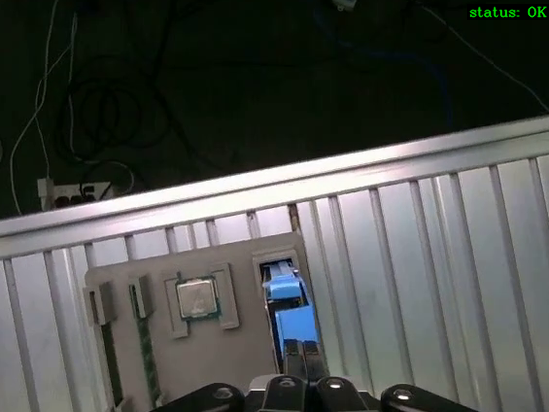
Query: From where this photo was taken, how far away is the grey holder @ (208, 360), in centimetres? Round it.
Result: 36 cm.
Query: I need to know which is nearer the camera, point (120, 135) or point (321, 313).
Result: Point (321, 313).
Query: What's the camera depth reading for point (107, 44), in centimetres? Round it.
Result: 121 cm.
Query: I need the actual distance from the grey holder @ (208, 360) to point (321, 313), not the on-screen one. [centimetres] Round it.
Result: 11 cm.
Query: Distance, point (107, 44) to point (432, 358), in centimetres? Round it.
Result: 126 cm.
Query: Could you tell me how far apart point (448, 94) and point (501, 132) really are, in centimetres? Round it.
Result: 94 cm.
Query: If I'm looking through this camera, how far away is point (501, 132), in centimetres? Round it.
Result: 37 cm.
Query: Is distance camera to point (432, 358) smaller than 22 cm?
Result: No.
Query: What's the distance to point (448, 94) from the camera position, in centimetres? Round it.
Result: 120 cm.
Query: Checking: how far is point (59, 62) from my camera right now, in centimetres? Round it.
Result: 121 cm.
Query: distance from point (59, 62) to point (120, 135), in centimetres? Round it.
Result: 31 cm.
